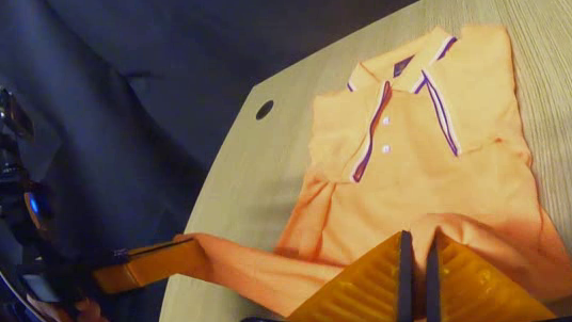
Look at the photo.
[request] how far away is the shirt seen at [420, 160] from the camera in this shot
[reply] about 303 mm
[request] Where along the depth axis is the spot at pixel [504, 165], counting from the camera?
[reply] about 227 mm
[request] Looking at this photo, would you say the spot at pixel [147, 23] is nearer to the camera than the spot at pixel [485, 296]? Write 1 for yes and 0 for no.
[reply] 0
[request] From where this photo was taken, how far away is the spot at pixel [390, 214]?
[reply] about 298 mm
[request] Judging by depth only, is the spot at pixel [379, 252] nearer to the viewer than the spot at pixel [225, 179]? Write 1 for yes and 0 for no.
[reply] 1
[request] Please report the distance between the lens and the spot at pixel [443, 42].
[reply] about 380 mm
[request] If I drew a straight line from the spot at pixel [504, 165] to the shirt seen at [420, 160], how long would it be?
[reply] about 87 mm
